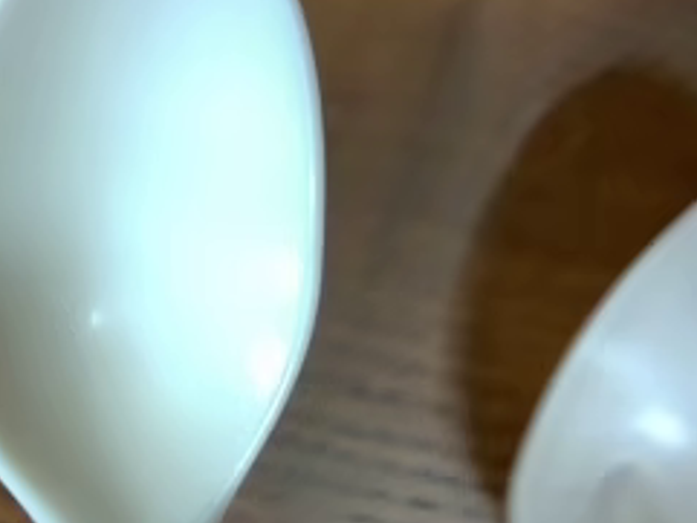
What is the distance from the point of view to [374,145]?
10.3 cm

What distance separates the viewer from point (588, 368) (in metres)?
0.10

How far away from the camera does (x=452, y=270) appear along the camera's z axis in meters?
0.11

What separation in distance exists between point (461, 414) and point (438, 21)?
0.04m

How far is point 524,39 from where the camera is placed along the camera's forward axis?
0.10 metres

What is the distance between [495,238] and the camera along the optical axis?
10.9 centimetres

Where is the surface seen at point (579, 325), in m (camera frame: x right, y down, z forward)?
(0.025, 0.007, 0.115)

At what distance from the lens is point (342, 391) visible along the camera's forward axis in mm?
111

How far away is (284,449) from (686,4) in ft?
0.21

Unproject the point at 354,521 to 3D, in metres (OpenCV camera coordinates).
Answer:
(0.000, 0.031, 0.117)

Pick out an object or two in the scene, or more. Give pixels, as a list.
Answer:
- white plastic spoon (120,301)

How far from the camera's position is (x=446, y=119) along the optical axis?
103 millimetres

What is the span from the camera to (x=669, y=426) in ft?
0.35

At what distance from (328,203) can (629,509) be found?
0.155 ft
